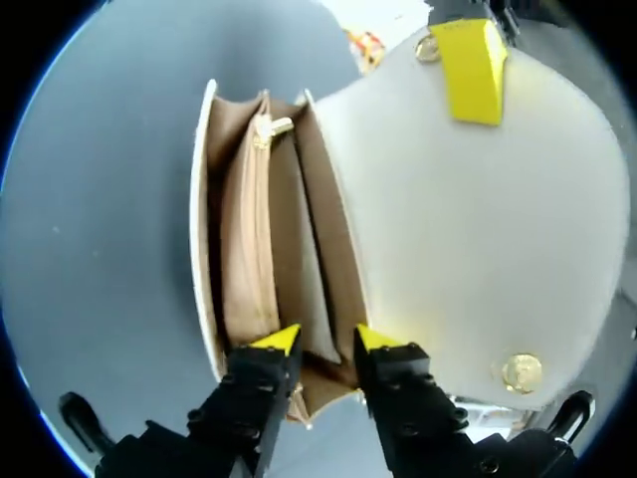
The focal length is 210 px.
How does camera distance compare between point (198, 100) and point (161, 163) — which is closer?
point (161, 163)

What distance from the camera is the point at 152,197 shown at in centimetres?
13.6

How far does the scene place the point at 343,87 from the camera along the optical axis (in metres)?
0.364

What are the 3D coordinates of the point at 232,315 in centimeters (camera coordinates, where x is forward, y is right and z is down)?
(12.0, -6.1, 4.3)

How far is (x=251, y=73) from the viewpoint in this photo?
20.7cm

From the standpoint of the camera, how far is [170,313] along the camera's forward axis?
0.142 metres

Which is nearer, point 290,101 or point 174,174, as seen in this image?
point 174,174

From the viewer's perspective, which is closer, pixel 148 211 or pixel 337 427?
pixel 148 211

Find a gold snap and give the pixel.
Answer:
[521,369]

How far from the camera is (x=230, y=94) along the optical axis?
7.42 inches

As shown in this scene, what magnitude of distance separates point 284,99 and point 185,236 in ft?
0.770

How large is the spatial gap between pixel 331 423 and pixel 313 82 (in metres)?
0.595

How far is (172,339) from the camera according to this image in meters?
0.138

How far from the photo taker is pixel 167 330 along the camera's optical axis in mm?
136

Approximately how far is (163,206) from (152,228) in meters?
0.022

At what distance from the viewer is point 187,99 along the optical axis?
0.150 metres

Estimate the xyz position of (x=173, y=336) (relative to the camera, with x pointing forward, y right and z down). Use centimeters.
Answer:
(13.9, -13.8, 7.9)

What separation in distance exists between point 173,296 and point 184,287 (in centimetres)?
1.4

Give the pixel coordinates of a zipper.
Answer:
(261, 135)
